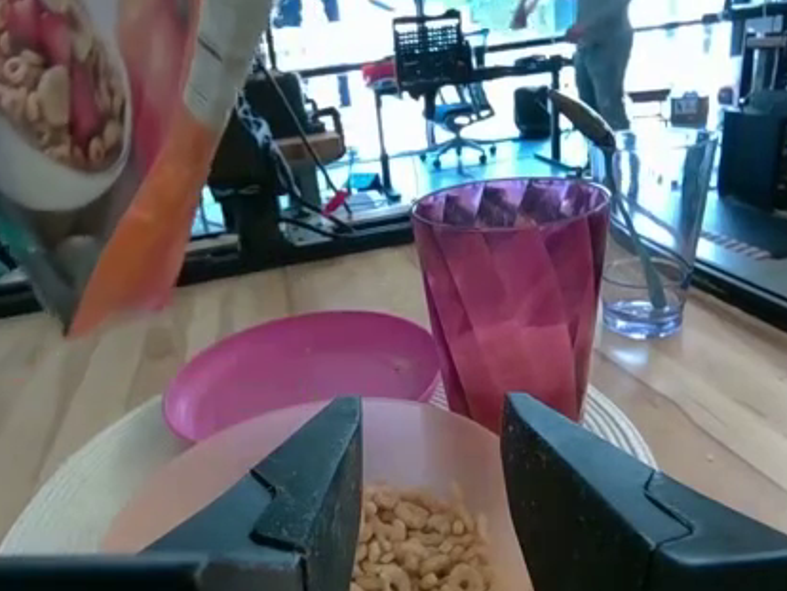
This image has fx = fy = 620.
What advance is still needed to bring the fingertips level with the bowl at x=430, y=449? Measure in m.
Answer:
0.153
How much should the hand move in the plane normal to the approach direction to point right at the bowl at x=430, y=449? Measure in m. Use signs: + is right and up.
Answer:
[0.009, -0.100]
